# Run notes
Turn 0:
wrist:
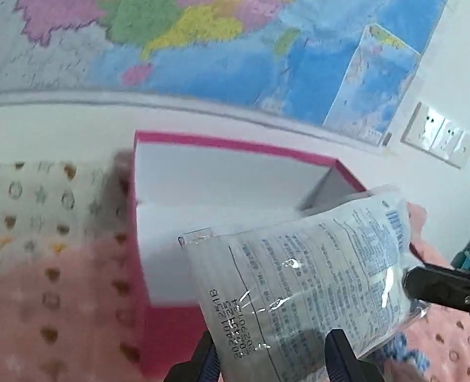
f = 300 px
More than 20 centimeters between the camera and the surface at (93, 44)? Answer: yes
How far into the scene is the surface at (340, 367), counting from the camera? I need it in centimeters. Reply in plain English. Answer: The surface at (340, 367) sits about 8 centimeters away.
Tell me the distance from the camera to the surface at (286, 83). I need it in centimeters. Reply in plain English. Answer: Approximately 39 centimeters.
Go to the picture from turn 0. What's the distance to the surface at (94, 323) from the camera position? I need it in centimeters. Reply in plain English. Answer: Somewhere near 23 centimeters.
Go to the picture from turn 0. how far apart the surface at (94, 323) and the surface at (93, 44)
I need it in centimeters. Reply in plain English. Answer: ~30 centimeters
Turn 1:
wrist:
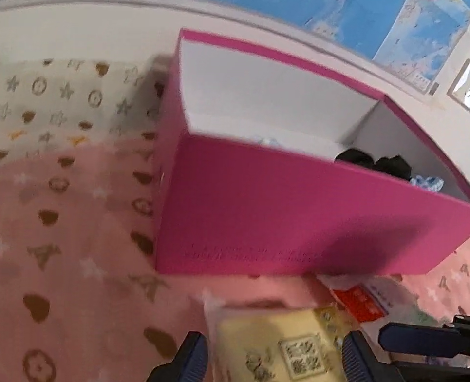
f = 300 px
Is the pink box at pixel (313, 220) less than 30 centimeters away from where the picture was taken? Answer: yes
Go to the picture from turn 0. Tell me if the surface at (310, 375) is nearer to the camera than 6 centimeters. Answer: no
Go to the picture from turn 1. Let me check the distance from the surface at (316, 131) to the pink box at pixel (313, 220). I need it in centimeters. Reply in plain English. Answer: Best guess: 27 centimeters.
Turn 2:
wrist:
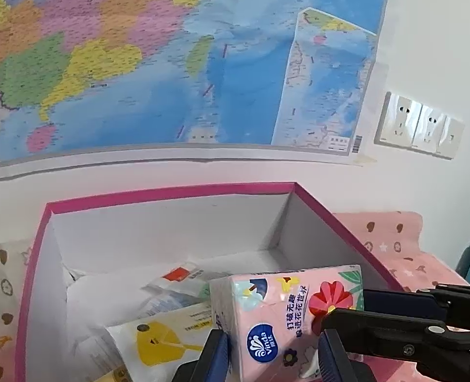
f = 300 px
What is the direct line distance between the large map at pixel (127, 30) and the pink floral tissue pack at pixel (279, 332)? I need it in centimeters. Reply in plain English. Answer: Looks like 30 centimeters.
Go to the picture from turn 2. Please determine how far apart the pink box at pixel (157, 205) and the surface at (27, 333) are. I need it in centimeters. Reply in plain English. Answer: Estimated: 19 centimeters.
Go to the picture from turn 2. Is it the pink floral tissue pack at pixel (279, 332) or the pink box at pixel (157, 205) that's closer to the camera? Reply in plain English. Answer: The pink floral tissue pack is nearer the lens.
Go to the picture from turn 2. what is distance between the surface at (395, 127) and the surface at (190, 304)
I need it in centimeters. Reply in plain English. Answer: Roughly 40 centimeters.
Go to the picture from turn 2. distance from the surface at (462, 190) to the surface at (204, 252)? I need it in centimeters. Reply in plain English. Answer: Looks like 62 centimeters.
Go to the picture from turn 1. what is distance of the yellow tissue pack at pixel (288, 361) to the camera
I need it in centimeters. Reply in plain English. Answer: Around 12 centimeters.
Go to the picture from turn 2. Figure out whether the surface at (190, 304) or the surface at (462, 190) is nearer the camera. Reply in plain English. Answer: The nearer one is the surface at (190, 304).
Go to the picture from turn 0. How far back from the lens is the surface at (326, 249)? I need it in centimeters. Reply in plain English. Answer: The camera is 13 centimeters from the surface at (326, 249).
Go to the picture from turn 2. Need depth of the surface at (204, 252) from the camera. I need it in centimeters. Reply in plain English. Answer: Depth: 37 centimeters.
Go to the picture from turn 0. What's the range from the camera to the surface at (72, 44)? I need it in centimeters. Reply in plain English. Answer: Approximately 29 centimeters.
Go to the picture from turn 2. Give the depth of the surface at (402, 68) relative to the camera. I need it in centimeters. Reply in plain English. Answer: Around 38 centimeters.
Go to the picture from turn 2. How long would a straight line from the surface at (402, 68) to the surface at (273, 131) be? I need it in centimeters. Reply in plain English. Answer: Estimated: 23 centimeters.
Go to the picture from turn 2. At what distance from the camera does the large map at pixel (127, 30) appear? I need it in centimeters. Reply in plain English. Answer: 27 centimeters from the camera.
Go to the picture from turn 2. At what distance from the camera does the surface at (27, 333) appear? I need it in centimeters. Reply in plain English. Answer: Roughly 15 centimeters.
